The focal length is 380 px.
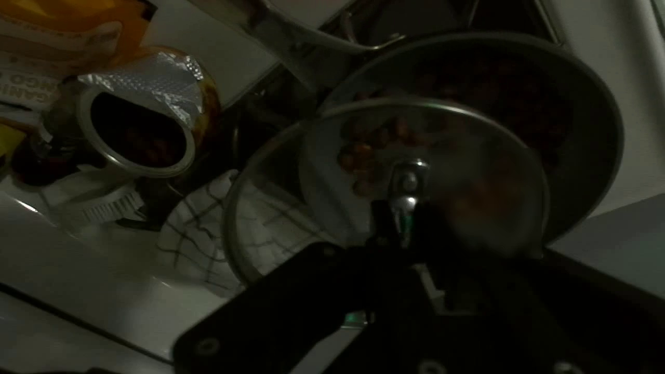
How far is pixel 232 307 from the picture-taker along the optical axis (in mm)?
94

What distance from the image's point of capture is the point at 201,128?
0.945ft

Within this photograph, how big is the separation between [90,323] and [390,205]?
41.5 cm

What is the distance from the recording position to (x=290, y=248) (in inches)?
8.84

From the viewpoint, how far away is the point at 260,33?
7.48 inches

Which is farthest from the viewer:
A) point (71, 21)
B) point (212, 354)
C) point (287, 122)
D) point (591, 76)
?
point (287, 122)

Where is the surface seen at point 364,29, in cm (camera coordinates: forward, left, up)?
(27.6, -2.1, 11.5)

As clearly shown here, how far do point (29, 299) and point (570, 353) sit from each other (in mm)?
482

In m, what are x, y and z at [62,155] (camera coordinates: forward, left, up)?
(0.338, 0.241, 0.029)

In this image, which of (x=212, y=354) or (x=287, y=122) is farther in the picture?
(x=287, y=122)

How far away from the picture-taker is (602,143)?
0.724ft

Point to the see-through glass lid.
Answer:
(359, 182)

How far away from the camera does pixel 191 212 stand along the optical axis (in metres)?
0.36

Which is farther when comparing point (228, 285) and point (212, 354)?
point (228, 285)

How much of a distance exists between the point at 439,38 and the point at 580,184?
141 millimetres

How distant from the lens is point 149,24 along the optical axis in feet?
0.94

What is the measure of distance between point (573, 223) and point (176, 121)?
285 millimetres

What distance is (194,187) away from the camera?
1.177ft
